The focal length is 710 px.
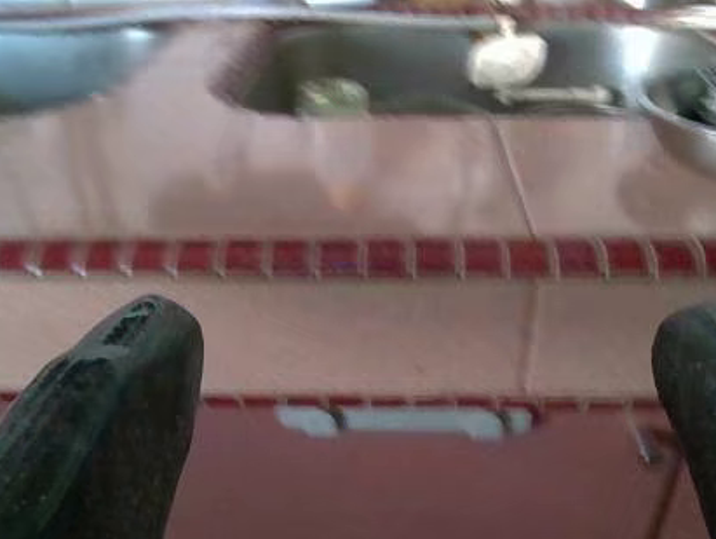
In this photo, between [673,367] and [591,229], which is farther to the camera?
[591,229]

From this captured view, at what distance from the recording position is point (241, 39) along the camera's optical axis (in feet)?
1.964

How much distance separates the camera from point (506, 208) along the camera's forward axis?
306 millimetres

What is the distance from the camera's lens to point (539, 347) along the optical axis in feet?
0.956

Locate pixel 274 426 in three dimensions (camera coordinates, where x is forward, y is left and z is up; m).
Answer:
(0.390, 0.047, -0.088)

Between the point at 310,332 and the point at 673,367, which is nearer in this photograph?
the point at 673,367

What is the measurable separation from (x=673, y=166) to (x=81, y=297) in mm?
282

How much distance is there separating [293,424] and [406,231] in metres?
0.150

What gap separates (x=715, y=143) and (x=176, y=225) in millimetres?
253

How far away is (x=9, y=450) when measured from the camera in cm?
6.2

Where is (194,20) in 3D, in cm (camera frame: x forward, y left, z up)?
(67.0, 15.7, 23.9)

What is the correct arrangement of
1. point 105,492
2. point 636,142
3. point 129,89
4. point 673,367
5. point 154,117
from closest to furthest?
point 105,492
point 673,367
point 636,142
point 154,117
point 129,89

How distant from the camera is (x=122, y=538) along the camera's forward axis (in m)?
0.071

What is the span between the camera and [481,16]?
67.7 centimetres

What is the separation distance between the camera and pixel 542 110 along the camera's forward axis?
2.298 ft

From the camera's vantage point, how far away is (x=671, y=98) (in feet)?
1.212

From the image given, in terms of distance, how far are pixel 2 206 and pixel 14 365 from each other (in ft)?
0.242

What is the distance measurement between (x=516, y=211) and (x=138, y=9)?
1.844 ft

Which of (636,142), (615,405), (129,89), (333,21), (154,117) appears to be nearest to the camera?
(615,405)

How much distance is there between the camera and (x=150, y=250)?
0.939 ft

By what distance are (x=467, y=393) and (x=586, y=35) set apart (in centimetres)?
50.8

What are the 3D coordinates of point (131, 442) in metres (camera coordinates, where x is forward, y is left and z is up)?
(0.073, 0.024, -0.018)

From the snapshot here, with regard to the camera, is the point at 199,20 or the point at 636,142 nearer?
the point at 636,142
